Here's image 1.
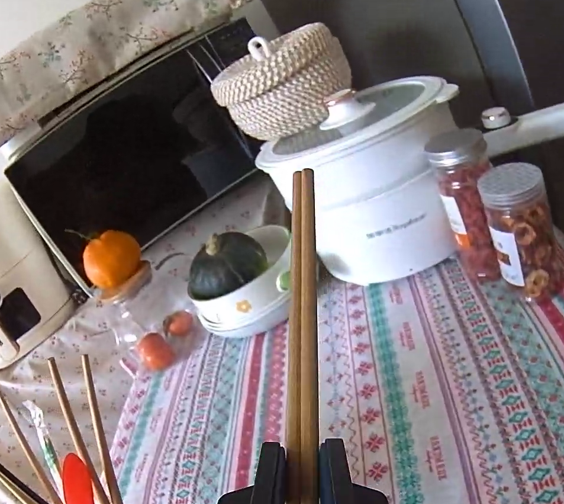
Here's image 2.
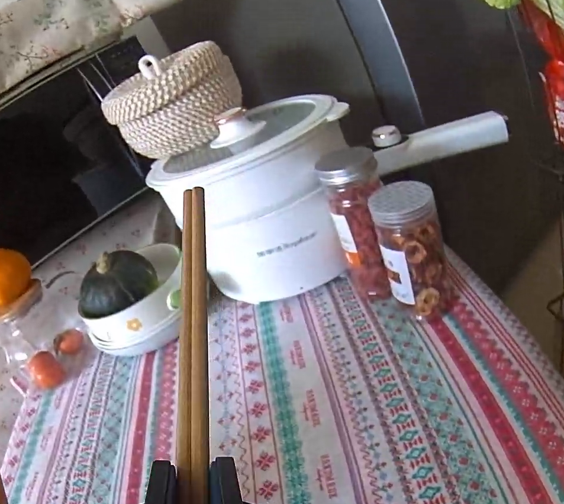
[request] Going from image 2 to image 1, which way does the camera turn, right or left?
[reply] Left
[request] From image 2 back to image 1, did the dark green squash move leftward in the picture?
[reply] No
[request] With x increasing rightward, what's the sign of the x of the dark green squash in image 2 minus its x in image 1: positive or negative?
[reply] Negative
